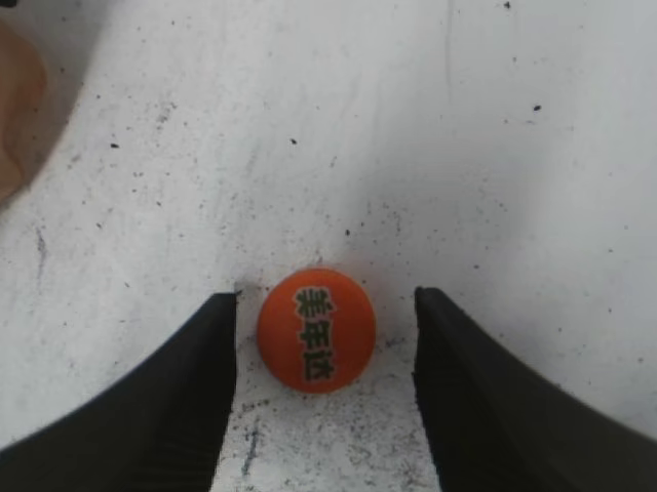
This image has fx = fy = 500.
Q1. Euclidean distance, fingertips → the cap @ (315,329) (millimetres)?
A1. Something like 4 mm.

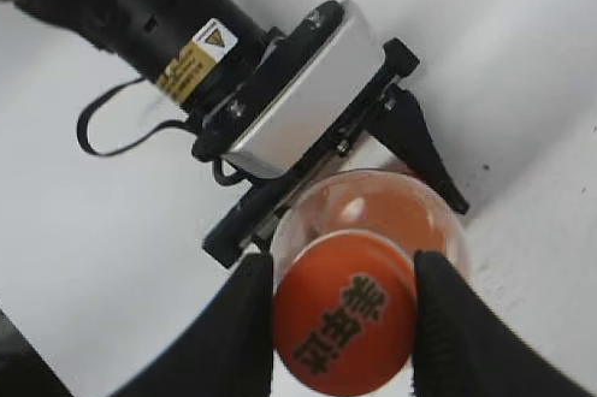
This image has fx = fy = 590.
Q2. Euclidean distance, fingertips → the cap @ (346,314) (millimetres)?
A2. Something like 8 mm.

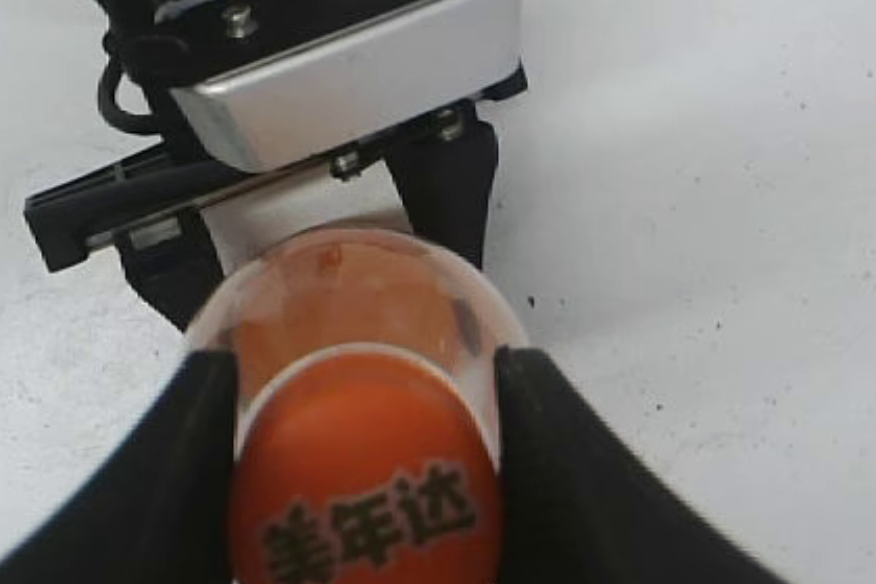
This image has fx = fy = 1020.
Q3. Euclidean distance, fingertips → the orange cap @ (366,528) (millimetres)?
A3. Something like 24 mm.

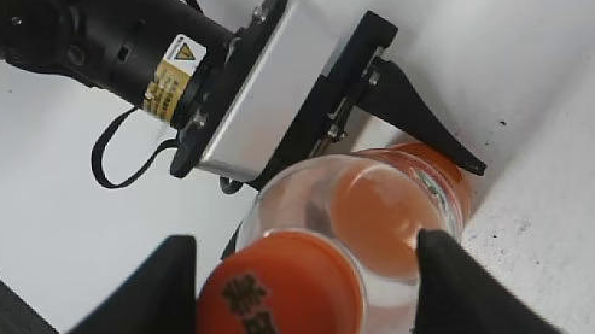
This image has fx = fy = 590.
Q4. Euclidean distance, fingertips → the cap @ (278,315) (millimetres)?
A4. Something like 17 mm.

